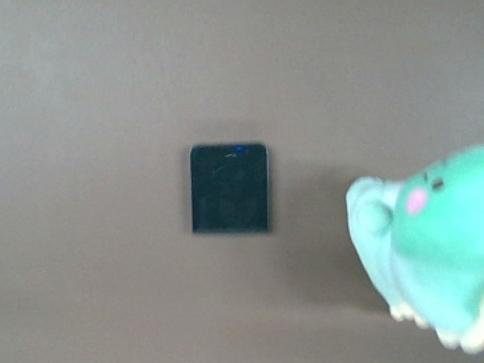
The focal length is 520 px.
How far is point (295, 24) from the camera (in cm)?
45.6
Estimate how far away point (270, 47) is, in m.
0.46
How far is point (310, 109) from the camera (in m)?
0.47
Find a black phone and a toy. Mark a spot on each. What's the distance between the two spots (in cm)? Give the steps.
Black phone: pixel (230, 182), depth: about 48.7 cm
Toy: pixel (460, 243), depth: about 31.5 cm
Gap in the image plane: about 14.5 cm
Depth gap = 48.7 - 31.5 = 17.2 cm
Straight-line distance = sqrt(gap in the image plane^2 + depth gap^2) = sqrt(14.5^2 + 17.2^2) = 22.5 cm
